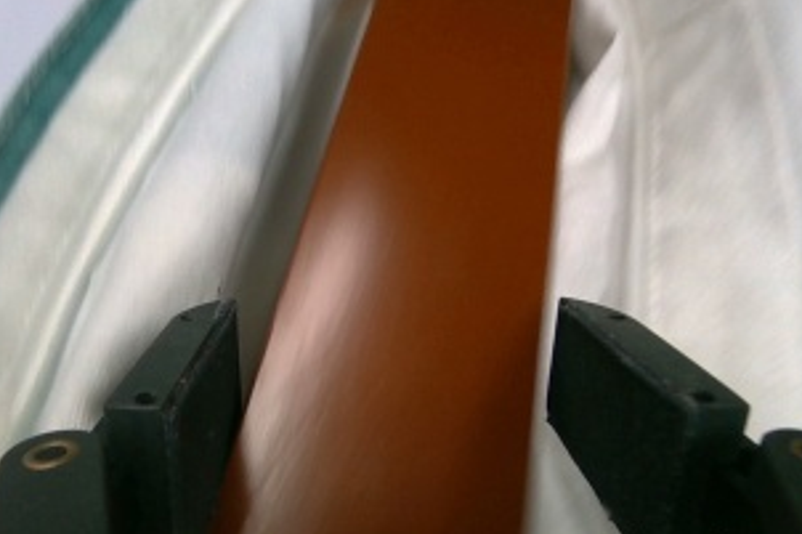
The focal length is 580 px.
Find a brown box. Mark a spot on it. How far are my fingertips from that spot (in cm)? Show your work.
Where the fingertips would meet: pixel (386, 346), depth ~ 11.4 cm
Brown box: pixel (412, 338), depth ~ 9.1 cm
Ahead = object depth - fingertip depth = 9.1 - 11.4 = -2.3 cm
Right of the fingertips ~ 0.2 cm
Down from the fingertips ~ -0.3 cm
Total distance = sqrt(ahead**2 + right**2 + down**2) = sqrt((-2.3)**2 + 0.2**2 + (-0.3)**2) = 2.3 cm
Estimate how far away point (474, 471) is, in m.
0.083
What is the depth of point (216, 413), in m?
0.083
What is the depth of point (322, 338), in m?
0.091
